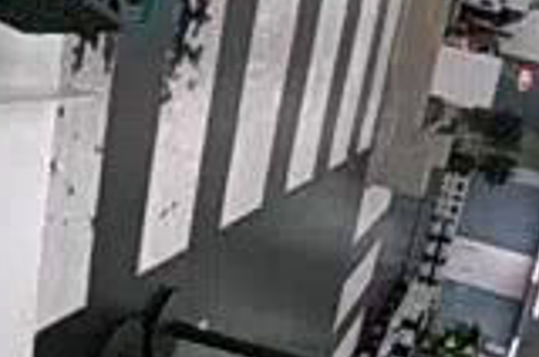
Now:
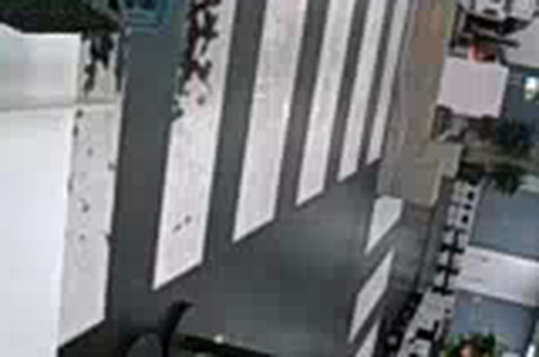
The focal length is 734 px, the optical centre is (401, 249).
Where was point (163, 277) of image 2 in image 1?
[147, 263]
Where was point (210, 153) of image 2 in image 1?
[199, 139]
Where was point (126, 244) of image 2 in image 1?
[110, 229]
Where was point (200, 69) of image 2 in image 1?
[191, 53]
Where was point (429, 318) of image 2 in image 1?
[415, 308]
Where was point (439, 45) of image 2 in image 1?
[434, 35]
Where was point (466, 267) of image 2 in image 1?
[453, 257]
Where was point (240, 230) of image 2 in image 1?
[227, 217]
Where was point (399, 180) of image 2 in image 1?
[388, 169]
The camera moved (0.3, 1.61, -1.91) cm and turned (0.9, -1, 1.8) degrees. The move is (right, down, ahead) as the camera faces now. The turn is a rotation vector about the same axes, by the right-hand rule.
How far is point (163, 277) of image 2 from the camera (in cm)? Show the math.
Same point in image 1: (147, 263)
Lens distortion: small
Corrected for the turn = (147, 263) rotated by (-0.9, 1, -1.8) degrees = (162, 282)
Parallax in y = 282 - 277 = 5 px, too small to triangulate
Estimated depth ≈ 271.2 cm
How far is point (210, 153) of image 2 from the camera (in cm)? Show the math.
Same point in image 1: (199, 139)
Lens distortion: small
Corrected for the turn = (199, 139) rotated by (-0.9, 1, -1.8) degrees = (210, 157)
Parallax in y = 157 - 153 = 4 px, too small to triangulate
Estimated depth ≈ 285.1 cm
